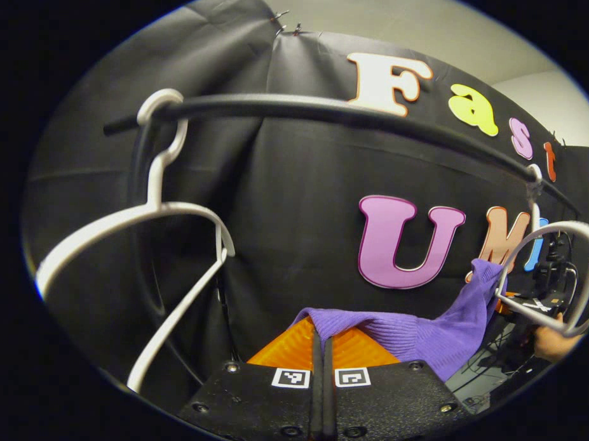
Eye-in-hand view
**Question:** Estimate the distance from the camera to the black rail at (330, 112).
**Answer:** 3.9in

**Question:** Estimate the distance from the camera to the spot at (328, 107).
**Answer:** 3.9in

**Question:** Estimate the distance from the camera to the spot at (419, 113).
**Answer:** 16.5in

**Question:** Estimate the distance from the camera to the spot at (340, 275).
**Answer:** 19.7in

